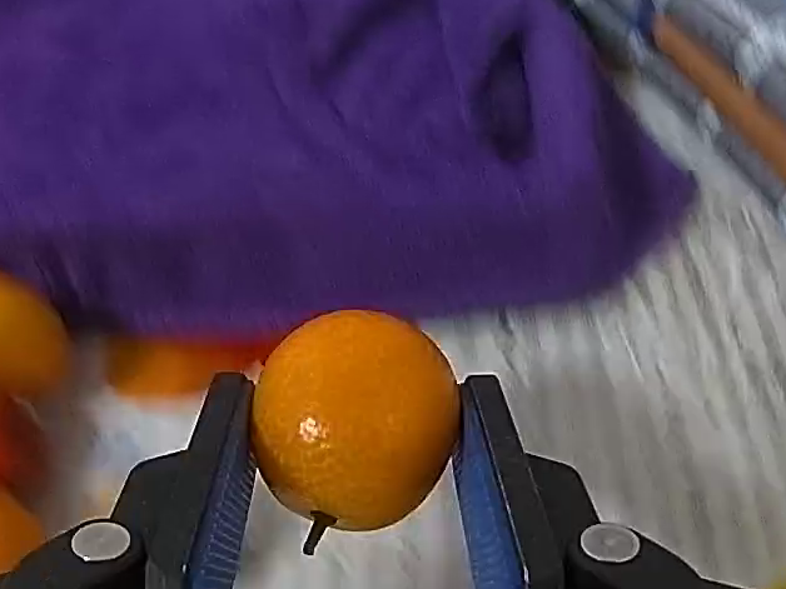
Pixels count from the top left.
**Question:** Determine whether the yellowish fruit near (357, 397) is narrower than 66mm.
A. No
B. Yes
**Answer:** B.

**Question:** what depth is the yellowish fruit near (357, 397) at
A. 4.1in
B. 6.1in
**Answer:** A.

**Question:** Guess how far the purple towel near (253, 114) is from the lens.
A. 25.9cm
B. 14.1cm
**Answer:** A.

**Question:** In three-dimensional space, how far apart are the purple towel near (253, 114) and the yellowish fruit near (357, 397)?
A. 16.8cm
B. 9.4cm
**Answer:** A.

